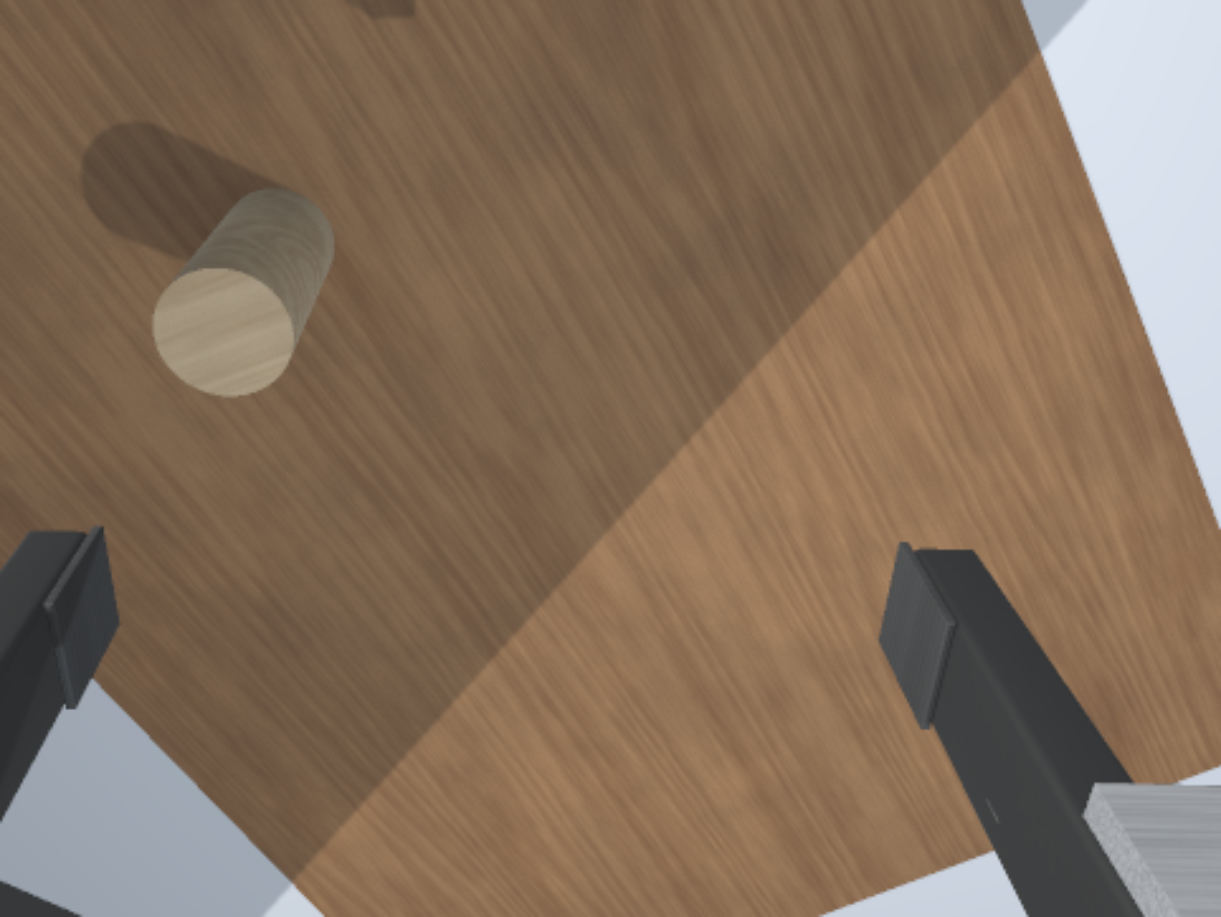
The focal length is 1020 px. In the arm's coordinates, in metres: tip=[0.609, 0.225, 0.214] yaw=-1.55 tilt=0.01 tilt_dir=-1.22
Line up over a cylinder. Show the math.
Cylinder: at (246, 295)
Going straight down, the gripper lands at: (497, 197)
Offset right in the picture ≈ -0.062 m
Offset up in the picture ≈ -0.005 m
Picture right, in the arm's axes = (cos(yaw), sin(yaw)) = (cos(-1.55), sin(-1.55)) = (0.021, -1.000)
Picture up, in the arm's axes = (-sin(yaw), cos(yaw)) = (1.000, 0.021)
Move = offset right · picture right + offset up · picture up = -0.062 · (0.021, -1.000) + (-0.005) · (1.000, 0.021) = (-0.006, 0.062) m
Target = tip + move = (0.609, 0.225) + (-0.006, 0.062) = (0.603, 0.287) m
Distance to move = √((-0.006)² + 0.062²) = 0.062 m
Already lined up (within 0.02 m)? 0.062 ≥ 0.02, so no
